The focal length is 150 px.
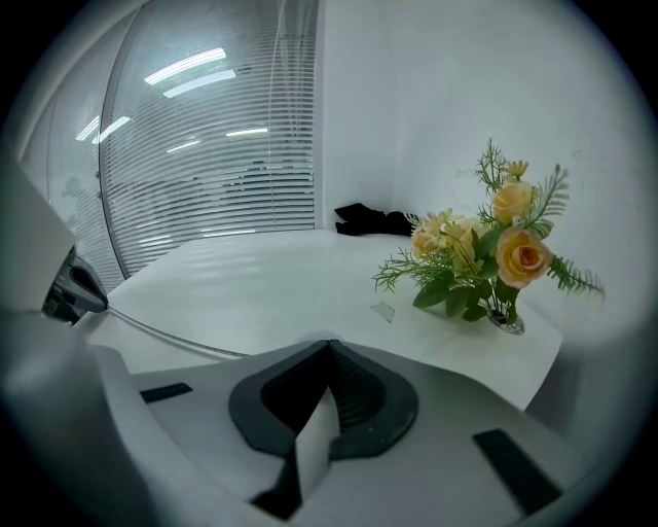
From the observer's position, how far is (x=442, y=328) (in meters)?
0.139

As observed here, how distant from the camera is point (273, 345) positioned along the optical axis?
0.425ft

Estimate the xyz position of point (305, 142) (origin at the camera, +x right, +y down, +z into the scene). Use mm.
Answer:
(-84, -418, 453)

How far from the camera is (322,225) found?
1.857ft

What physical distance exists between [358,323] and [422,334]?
67mm

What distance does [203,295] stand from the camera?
0.634 ft

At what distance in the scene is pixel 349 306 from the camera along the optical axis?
0.181 metres

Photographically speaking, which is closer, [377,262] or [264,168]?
[377,262]

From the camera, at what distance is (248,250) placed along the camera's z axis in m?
0.369

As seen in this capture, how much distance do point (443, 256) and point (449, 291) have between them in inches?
1.58

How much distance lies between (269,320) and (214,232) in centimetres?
55.8

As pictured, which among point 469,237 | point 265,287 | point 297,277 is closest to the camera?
point 469,237

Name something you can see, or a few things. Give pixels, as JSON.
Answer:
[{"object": "tape", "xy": [174, 335]}]

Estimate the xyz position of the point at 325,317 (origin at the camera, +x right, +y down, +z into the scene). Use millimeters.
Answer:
(-5, 58, 164)

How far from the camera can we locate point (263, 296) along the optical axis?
0.648 feet

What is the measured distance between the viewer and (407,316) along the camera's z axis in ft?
0.528

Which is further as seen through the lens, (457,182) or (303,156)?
(303,156)

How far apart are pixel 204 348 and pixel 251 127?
0.637 metres
